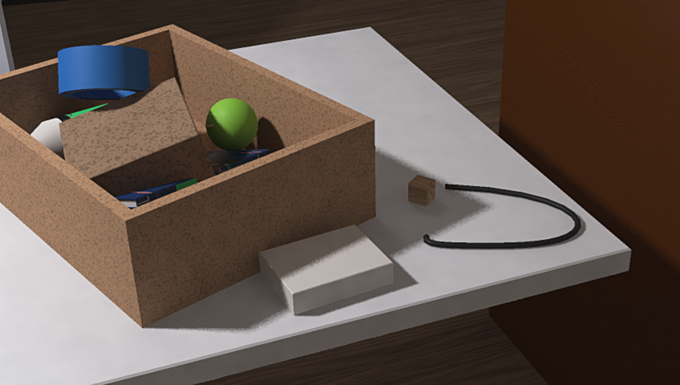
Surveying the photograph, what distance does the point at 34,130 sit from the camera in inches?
47.30

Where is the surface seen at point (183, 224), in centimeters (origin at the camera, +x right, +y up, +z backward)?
(-14.7, -3.0, -94.4)

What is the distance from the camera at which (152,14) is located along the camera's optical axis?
3672mm

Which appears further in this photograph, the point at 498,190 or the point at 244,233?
the point at 498,190

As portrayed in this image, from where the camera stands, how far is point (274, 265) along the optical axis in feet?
3.27

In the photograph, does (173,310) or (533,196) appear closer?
(173,310)

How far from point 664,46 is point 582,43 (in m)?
0.20

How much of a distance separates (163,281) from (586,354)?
0.97 metres

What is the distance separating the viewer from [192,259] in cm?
96.7

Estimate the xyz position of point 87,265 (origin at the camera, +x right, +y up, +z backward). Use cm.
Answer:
(-25.5, -7.4, -101.6)

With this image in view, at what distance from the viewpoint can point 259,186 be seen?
990 mm

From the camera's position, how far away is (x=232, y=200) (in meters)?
0.97

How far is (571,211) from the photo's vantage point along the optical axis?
43.63 inches

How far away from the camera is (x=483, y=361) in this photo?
1927 millimetres

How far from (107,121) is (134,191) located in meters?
0.11

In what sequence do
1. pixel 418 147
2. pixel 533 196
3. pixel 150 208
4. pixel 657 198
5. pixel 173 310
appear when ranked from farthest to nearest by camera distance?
pixel 657 198, pixel 418 147, pixel 533 196, pixel 173 310, pixel 150 208

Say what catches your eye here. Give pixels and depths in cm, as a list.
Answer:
- block (421,190): 113.1 cm

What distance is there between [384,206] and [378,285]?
16.1 centimetres
